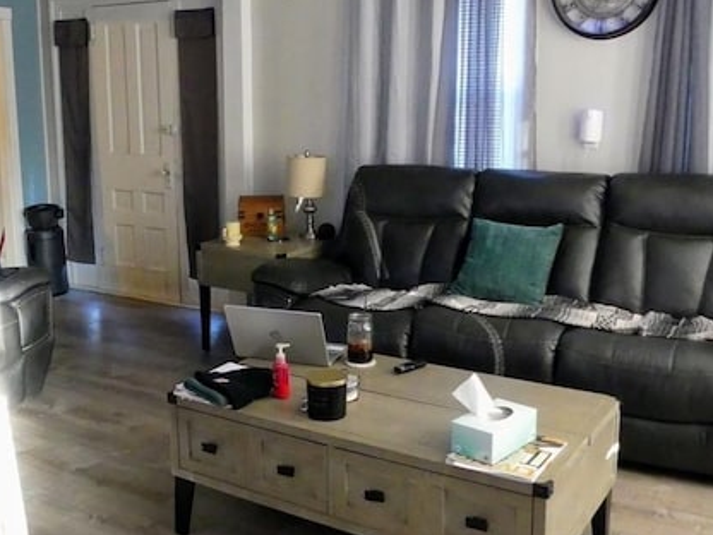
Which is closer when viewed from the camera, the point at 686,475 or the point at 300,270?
the point at 686,475

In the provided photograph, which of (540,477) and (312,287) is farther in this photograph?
(312,287)

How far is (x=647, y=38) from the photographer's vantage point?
4038 millimetres

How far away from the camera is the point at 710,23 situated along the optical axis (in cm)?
383

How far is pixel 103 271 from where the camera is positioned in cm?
609

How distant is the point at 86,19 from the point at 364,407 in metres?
4.15

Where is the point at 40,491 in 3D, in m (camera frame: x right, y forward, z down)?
(-1.14, 3.09, 0.81)

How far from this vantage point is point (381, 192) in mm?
4432

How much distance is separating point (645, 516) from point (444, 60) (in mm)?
2389

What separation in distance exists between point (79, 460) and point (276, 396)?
1153mm

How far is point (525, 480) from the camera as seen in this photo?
84.3 inches

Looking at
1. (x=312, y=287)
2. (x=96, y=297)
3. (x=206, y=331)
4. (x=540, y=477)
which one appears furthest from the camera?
(x=96, y=297)

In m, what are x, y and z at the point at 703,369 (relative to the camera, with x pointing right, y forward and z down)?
(1.18, 3.13, 0.35)

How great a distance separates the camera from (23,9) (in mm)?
5822

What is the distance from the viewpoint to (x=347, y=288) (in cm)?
410

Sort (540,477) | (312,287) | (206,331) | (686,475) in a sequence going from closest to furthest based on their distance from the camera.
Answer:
(540,477), (686,475), (312,287), (206,331)

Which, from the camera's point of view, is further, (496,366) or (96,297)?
(96,297)

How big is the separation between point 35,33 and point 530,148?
364 centimetres

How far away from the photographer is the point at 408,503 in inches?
91.7

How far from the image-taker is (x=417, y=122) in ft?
15.1

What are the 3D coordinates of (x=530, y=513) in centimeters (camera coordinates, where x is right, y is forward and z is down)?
(41, 216, 59)

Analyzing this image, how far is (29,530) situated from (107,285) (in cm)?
342

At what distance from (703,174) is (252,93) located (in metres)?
2.53
